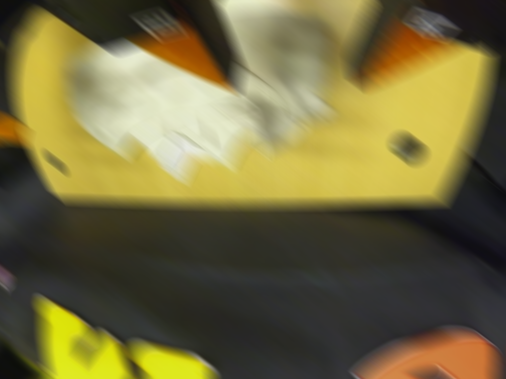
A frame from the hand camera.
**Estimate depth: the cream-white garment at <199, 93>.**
About 0.333 meters

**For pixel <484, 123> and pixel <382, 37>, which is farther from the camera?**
Pixel <484, 123>

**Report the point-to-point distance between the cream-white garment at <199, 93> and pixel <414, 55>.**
About 0.318 meters

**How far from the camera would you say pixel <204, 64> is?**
About 0.110 meters

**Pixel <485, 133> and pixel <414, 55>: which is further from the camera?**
Pixel <485, 133>

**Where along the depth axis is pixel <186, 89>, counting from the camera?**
About 0.332 meters

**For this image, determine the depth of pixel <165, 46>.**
About 0.090 meters

